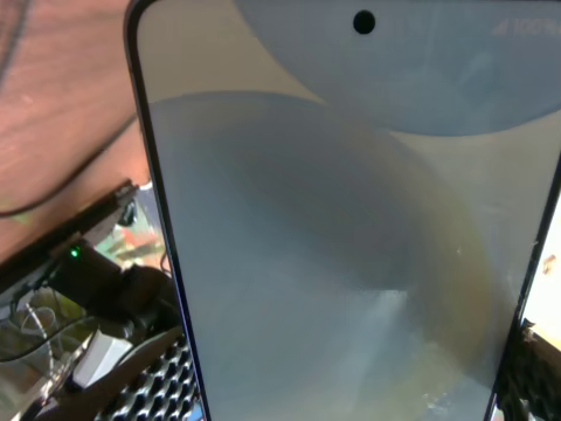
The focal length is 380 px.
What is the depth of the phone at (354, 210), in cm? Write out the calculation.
Actual span ~ 7.6 cm
Edge pixels: (160, 210), (552, 210)
Apparent span = 552 - 160 = 392 px
Distance from the camera = focal length * actual span / apparent span = 380 * 7.6 / 392 = 7.4 cm
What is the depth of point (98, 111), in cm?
36.7
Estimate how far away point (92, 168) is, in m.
0.439
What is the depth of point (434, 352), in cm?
8.8
